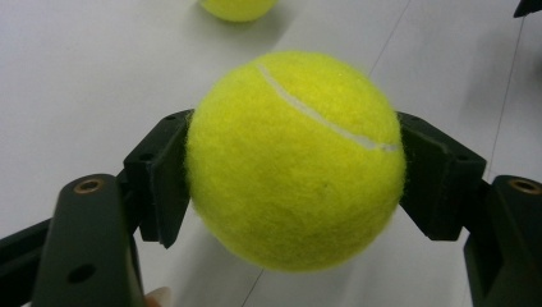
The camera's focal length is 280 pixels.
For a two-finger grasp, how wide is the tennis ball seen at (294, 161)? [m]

Approximately 0.067 meters

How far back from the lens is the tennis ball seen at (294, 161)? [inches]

Approximately 2.8 inches

